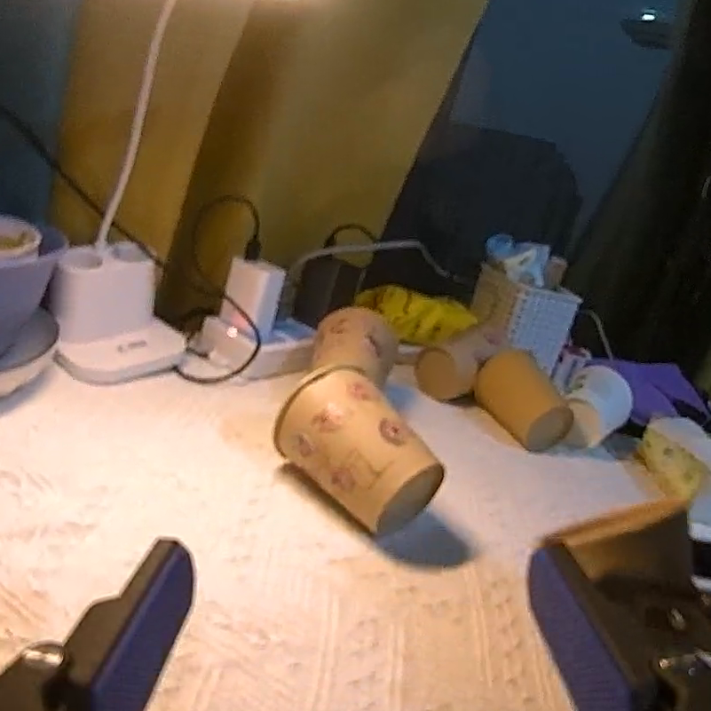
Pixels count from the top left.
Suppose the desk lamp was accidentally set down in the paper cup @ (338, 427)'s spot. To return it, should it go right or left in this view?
left

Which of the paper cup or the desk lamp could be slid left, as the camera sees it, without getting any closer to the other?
the desk lamp

